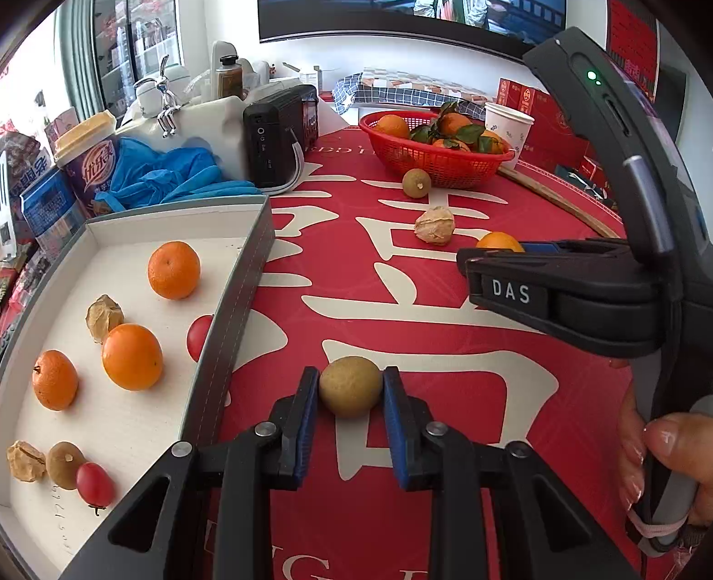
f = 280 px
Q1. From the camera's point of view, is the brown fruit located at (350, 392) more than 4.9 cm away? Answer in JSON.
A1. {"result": true}

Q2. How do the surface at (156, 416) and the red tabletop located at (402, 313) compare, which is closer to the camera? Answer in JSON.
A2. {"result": "surface at (156, 416)"}

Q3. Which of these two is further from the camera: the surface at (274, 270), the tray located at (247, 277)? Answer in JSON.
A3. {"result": "surface at (274, 270)"}

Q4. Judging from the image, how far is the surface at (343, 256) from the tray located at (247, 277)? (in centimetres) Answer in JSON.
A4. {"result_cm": 6.7}

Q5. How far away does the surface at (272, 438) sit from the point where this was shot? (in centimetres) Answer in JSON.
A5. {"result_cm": 7.2}

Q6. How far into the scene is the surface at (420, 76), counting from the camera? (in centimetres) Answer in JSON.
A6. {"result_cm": 126.6}

